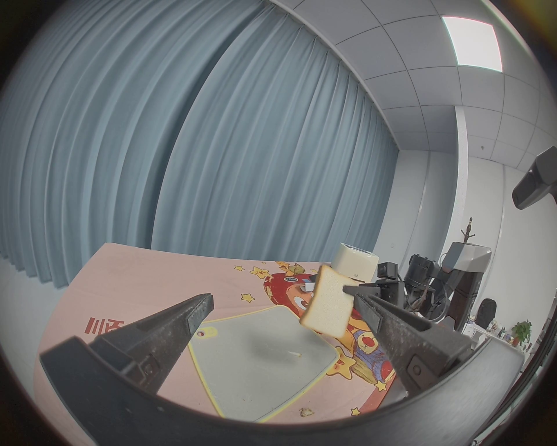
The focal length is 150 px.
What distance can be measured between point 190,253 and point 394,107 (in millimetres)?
2982

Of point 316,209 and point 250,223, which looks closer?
point 250,223

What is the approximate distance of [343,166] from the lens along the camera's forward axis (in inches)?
59.99

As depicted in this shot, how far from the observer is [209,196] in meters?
0.942

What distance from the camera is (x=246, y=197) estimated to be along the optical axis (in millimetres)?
1044

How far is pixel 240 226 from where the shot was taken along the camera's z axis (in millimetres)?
1073

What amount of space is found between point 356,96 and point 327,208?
4.860ft

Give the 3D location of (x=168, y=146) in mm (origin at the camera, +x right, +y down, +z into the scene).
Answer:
(-615, -421, 676)

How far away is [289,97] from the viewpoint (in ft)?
3.201

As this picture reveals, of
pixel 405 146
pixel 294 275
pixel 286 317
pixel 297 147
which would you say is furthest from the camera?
pixel 405 146

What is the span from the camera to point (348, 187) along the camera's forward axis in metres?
1.664

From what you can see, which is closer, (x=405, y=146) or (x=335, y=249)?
(x=335, y=249)

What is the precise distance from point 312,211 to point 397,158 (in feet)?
8.406

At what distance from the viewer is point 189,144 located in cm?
74.7

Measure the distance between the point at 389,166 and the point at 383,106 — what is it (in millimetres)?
1048

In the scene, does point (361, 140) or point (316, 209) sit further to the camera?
point (361, 140)

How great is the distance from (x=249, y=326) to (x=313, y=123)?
1505mm

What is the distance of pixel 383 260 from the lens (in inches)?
95.35

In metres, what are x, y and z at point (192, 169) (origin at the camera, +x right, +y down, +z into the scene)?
(-0.517, -0.315, 0.804)

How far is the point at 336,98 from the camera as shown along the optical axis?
124.4 centimetres

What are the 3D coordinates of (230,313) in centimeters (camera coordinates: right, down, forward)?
(-10.5, 20.1, 29.0)

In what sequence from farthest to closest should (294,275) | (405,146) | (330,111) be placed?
(405,146) > (330,111) > (294,275)

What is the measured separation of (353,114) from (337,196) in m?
1.019
